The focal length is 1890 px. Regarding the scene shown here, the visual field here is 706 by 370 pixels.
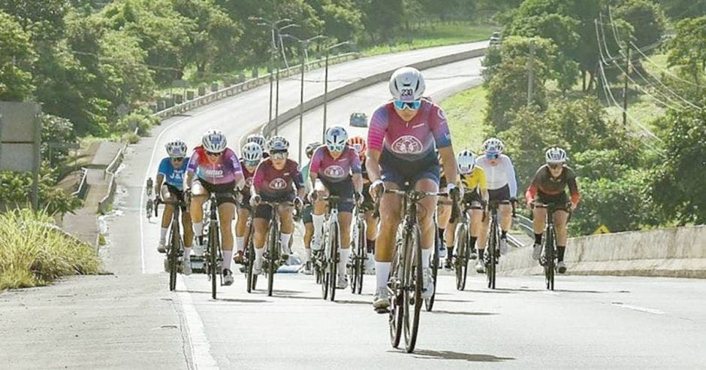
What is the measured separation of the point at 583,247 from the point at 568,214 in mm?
12821

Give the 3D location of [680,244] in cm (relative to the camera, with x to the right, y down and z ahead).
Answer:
(537, 98, 3102)

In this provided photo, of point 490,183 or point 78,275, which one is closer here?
point 490,183

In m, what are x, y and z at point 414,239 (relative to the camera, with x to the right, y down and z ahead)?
(0.47, 0.41, 14.39)

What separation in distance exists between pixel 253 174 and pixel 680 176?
4942 cm

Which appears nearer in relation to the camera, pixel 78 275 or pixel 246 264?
pixel 246 264

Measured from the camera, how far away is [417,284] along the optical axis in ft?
46.4

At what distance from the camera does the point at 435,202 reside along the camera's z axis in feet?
49.7

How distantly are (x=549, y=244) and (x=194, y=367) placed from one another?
12.1 m

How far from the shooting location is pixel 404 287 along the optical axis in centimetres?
1425

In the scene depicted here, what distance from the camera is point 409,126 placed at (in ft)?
51.3

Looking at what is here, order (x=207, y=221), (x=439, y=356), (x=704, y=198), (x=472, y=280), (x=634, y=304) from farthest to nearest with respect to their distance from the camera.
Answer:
1. (x=704, y=198)
2. (x=472, y=280)
3. (x=207, y=221)
4. (x=634, y=304)
5. (x=439, y=356)

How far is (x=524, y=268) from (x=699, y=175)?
31.7m

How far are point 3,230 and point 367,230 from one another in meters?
7.29

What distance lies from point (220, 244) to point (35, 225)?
25.9 feet

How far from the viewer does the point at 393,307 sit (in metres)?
14.6

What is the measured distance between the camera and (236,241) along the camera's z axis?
26.8 metres

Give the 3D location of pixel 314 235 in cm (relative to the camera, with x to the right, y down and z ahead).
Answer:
(-50, 64, 2442)

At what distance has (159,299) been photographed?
68.6 feet

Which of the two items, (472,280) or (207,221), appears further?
(472,280)

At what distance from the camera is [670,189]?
2911 inches

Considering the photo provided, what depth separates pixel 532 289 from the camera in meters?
24.9

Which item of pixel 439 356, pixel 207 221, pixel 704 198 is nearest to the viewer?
pixel 439 356
